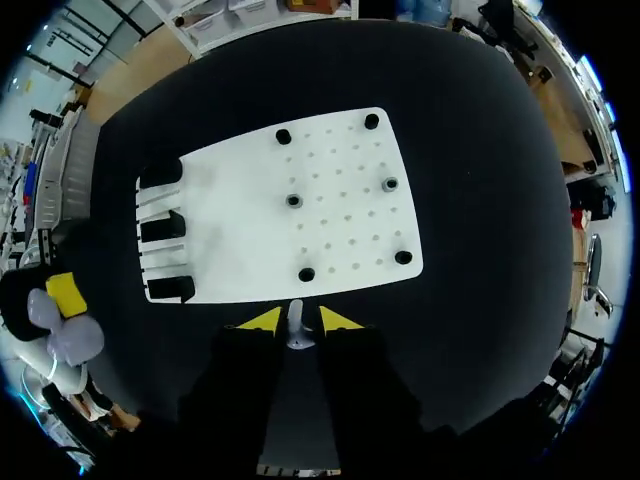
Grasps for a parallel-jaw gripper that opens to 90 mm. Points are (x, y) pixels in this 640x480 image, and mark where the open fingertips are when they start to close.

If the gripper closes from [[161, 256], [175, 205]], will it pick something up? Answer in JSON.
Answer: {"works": true}

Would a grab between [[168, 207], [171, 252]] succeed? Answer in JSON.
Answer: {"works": true}

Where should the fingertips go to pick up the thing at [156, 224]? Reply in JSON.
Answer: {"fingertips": [[167, 209], [171, 250]]}

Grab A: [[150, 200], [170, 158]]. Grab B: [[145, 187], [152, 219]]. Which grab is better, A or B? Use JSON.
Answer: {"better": "A", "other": "slips"}

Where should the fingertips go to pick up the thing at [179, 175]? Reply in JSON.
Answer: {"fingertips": [[164, 197], [166, 158]]}

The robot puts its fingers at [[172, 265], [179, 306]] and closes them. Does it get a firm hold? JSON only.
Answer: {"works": true}

